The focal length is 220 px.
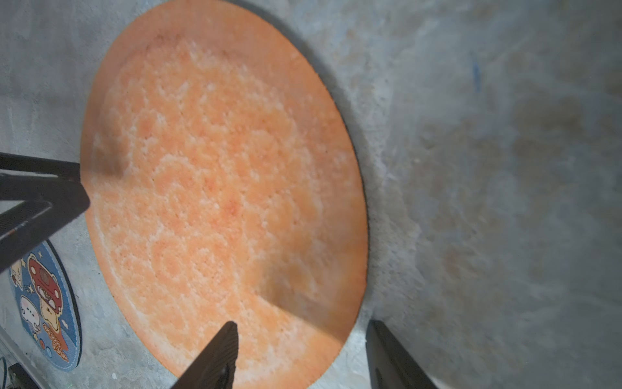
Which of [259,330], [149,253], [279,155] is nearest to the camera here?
[279,155]

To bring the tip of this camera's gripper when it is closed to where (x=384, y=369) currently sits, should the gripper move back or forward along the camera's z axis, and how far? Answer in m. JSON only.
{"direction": "back", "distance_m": 0.020}

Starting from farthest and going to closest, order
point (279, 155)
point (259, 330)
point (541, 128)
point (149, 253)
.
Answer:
point (149, 253), point (259, 330), point (279, 155), point (541, 128)

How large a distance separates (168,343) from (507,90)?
0.230 meters

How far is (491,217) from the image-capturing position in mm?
75

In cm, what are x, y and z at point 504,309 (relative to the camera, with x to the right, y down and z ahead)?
(7.2, 3.5, 7.7)

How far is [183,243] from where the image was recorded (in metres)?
0.137

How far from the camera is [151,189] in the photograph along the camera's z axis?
5.56 inches

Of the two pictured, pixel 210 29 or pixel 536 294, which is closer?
pixel 536 294

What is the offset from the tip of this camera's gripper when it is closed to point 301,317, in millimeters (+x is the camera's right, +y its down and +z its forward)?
(-1, 4, 16)

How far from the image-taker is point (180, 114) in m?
0.120

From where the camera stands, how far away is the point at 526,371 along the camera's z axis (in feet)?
0.253

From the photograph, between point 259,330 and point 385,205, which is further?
point 259,330

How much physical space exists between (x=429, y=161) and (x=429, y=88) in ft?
0.077

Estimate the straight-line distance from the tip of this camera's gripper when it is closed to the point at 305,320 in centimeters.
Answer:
1.6

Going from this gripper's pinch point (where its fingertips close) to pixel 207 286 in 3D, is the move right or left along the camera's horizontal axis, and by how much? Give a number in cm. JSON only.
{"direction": "left", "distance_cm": 5.9}

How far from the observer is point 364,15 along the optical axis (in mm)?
81

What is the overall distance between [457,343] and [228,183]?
0.120 m

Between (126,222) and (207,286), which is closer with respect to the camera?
(207,286)

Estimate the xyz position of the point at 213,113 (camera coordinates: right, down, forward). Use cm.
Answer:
(-4.5, -4.2, 11.1)

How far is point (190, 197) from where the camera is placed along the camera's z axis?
12.7cm

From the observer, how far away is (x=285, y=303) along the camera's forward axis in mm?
113

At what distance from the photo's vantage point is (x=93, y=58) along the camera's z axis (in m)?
0.152

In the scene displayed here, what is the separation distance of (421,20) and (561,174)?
0.064m

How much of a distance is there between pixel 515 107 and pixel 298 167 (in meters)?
0.076

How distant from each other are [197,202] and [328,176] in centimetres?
7.9

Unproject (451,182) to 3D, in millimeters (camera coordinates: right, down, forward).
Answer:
(53, -7, 78)
